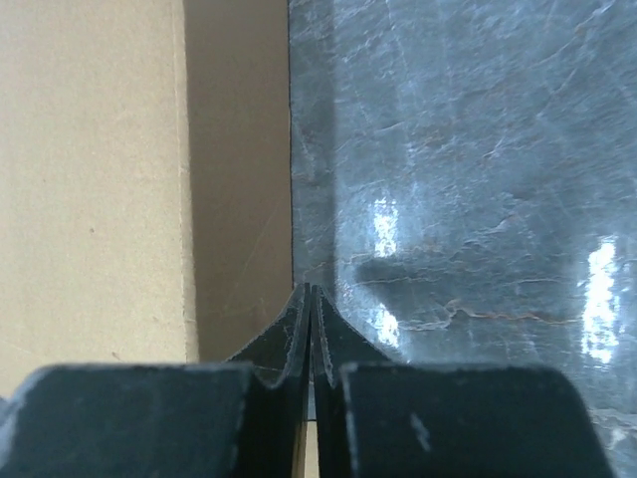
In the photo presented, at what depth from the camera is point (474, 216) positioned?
14.2 cm

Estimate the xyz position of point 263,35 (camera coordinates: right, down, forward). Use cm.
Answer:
(-2.2, -8.3, 15.8)

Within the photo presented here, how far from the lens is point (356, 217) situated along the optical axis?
0.167 m

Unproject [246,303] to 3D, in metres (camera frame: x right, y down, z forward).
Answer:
(-0.027, 0.025, 0.152)

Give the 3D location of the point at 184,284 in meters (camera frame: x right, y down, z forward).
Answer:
(-0.046, 0.015, 0.135)

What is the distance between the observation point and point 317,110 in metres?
0.171

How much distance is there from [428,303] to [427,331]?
11 mm

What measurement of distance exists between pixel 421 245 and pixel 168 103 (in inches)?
4.17

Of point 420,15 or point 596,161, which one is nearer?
point 596,161

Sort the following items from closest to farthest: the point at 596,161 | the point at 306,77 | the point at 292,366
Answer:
the point at 292,366 → the point at 596,161 → the point at 306,77

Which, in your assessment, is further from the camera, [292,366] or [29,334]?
[29,334]

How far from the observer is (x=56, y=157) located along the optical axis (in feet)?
0.547

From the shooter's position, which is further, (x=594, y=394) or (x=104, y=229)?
(x=104, y=229)

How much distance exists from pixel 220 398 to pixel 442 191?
0.132 m

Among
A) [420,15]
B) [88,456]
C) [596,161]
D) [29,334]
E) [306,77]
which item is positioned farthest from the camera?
[29,334]

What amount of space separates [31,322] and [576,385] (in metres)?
0.240

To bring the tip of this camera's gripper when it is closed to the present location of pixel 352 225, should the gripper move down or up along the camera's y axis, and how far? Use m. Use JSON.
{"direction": "up", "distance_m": 0.027}

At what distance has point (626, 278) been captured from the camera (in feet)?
0.397

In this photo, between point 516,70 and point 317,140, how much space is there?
81 millimetres

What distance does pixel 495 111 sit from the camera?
0.444ft

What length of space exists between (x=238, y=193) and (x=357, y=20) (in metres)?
0.086

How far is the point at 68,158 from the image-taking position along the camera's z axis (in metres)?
0.163

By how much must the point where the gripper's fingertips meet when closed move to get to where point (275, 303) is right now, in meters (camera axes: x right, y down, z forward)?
(-0.016, 0.006, 0.019)

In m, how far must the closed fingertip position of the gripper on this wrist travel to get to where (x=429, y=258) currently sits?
0.048

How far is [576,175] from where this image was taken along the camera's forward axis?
12.5 centimetres

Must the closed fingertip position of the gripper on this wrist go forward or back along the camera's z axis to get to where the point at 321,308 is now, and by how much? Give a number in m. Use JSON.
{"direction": "back", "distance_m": 0.032}

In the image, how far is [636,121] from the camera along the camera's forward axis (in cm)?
11.6
